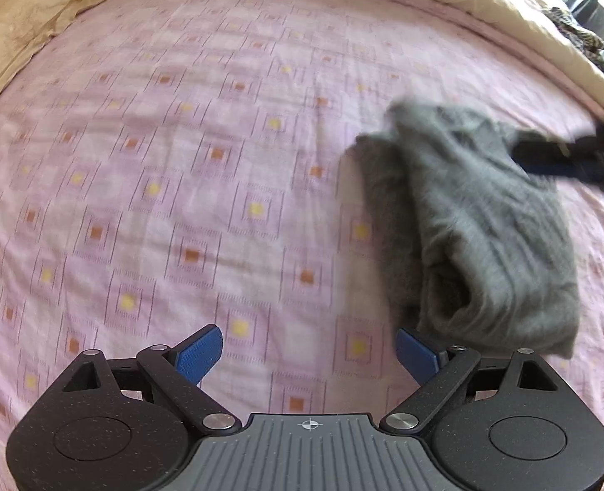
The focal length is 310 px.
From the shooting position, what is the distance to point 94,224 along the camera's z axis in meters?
0.213

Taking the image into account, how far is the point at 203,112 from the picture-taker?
266 millimetres

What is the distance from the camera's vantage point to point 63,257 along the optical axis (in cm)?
19.9

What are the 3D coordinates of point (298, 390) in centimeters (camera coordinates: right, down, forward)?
(-0.3, 9.9, 19.8)

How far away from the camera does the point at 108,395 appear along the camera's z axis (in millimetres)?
62

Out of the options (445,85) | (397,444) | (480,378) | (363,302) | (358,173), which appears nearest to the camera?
(397,444)

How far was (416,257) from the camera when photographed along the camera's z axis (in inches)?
9.30

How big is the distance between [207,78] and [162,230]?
0.177m

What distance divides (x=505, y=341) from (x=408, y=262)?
0.336 feet

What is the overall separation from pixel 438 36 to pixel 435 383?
56.7 centimetres

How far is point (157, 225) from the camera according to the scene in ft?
0.728

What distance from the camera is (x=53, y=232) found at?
0.204 meters

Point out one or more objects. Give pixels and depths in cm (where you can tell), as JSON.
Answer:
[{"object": "grey knit garment", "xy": [480, 223]}, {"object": "pink patterned bed sheet", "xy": [188, 168], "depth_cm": 24.2}]

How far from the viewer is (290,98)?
0.287 meters

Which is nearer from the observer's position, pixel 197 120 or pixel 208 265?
pixel 208 265

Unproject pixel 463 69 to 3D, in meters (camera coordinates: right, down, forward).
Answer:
(0.250, -0.279, 0.382)

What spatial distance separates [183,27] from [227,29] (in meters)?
0.063

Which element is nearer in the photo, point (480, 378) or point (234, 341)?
point (480, 378)
